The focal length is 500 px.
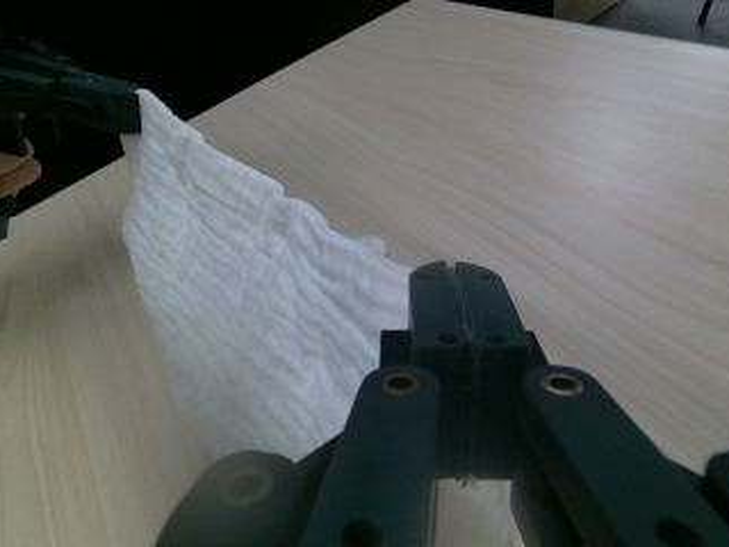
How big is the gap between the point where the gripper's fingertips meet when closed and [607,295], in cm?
16.0

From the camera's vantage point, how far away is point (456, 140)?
0.366m

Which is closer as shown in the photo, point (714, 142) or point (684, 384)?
point (684, 384)

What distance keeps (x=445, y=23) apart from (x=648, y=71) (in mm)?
242

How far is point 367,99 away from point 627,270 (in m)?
0.297

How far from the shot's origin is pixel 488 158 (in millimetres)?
339

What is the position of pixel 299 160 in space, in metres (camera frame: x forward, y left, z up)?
(0.413, 0.052, 0.093)

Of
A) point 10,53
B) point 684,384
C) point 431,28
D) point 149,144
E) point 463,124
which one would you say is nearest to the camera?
point 684,384

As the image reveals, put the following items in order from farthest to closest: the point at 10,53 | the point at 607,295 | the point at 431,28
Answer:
the point at 431,28 > the point at 10,53 > the point at 607,295

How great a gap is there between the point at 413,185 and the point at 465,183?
0.037m

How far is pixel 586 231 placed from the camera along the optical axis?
26.7 cm

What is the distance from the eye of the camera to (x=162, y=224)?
24.8 cm

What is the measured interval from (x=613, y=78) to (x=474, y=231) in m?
0.185

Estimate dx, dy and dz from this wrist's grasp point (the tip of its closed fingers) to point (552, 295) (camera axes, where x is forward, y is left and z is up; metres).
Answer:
(0.134, -0.077, -0.005)

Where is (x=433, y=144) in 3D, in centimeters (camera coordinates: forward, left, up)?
(37.0, -5.3, 9.7)

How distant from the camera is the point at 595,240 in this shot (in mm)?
259

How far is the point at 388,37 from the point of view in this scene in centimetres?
54.2

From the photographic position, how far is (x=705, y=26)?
1.515 metres

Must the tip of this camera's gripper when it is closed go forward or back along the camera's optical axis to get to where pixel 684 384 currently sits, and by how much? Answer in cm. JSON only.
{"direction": "forward", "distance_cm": 8.2}

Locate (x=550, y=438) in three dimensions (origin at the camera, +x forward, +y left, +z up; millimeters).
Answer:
(60, -23, -21)

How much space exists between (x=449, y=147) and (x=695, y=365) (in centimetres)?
22.5

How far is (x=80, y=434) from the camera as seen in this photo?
280mm

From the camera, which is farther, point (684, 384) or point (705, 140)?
point (705, 140)

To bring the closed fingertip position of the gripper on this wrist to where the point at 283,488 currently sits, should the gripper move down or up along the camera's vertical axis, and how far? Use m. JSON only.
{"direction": "down", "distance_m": 0.018}

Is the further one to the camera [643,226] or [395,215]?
[395,215]

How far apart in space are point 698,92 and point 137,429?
1.327 feet

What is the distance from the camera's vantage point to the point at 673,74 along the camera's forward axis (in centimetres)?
34.0
